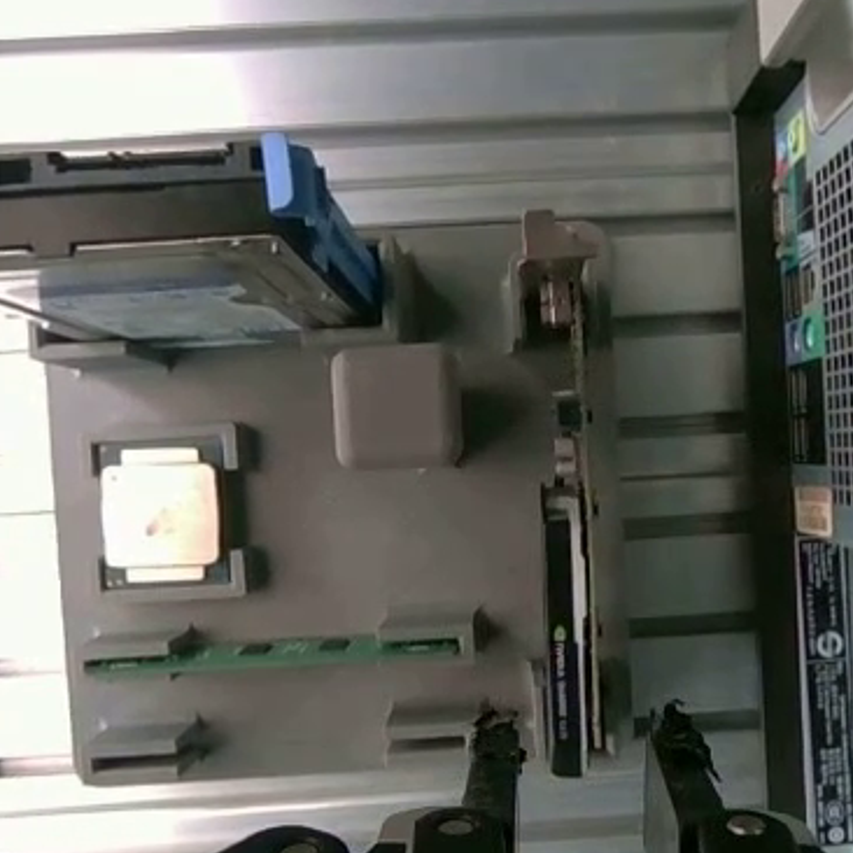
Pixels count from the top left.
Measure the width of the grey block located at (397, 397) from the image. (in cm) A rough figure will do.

About 3 cm.

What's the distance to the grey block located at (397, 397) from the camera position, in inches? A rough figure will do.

Close to 8 in.

